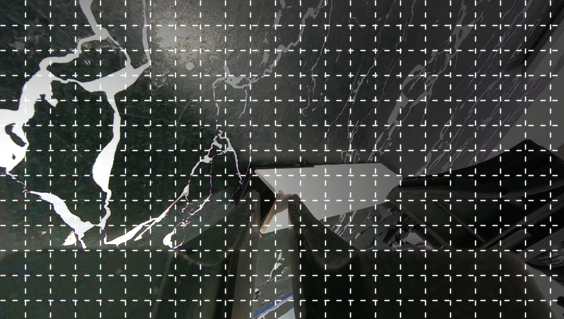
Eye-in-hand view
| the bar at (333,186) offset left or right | 4 cm to the right |
